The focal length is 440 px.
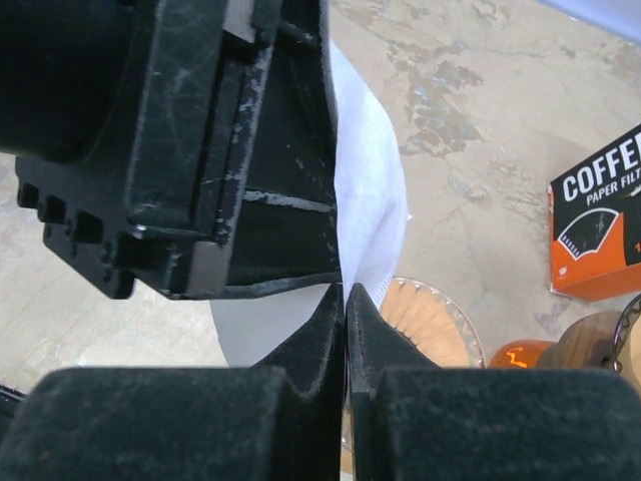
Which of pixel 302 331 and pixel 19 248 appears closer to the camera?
pixel 302 331

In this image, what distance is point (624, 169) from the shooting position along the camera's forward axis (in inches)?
15.41

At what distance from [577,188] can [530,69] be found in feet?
0.666

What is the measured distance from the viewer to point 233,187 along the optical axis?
0.292 feet

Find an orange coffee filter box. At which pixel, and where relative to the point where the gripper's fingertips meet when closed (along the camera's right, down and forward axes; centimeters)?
(610, 210), offset (26.9, -4.6, 24.6)

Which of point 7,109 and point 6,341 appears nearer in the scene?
point 7,109

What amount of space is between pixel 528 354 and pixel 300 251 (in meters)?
0.322

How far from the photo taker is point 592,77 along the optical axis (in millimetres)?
564

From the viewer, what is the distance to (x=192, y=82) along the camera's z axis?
0.069 meters

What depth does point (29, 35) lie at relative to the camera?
6.4cm

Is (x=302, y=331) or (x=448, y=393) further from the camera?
(x=302, y=331)

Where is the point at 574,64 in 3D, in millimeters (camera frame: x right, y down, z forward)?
(346, -240, 569)

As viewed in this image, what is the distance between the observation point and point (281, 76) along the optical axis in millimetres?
109

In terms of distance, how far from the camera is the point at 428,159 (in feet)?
1.622

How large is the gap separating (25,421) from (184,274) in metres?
0.038

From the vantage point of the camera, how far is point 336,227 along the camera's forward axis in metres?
0.138

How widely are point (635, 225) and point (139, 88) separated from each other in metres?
0.422

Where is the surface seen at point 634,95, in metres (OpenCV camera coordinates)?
(0.426, -0.197, 0.559)
